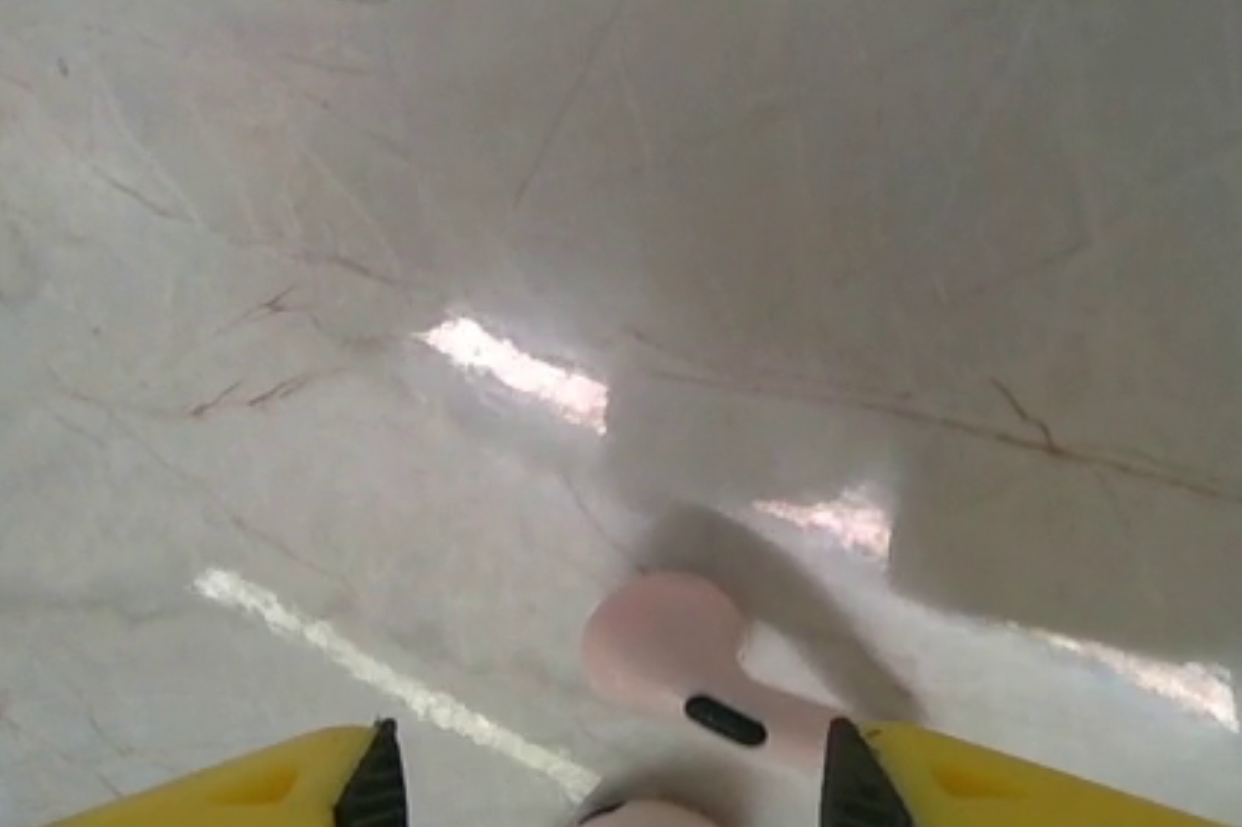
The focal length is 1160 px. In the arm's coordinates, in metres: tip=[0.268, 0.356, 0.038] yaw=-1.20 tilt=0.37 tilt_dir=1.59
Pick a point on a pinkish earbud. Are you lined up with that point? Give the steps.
Pinkish earbud: at (660, 646)
Spot straight below the gripper: (660, 687)
Error right in the picture ~ -0.001 m
Error up in the picture ~ 0.004 m
Picture right, in the arm's axes = (cos(yaw), sin(yaw)) = (cos(-1.20), sin(-1.20)) = (0.362, -0.932)
Picture up, in the arm's axes = (-sin(yaw), cos(yaw)) = (0.932, 0.362)
Move = error right * picture right + error up * picture up = -0.001 * (0.362, -0.932) + 0.004 * (0.932, 0.362) = (0.003, 0.002) m
Goal = tip + move = (0.268, 0.356) + (0.003, 0.002) = (0.271, 0.358) m
Distance to move = sqrt(0.003**2 + 0.002**2) = 0.004 m
Lined up (within 0.02 m)? 0.004 < 0.02, so yes
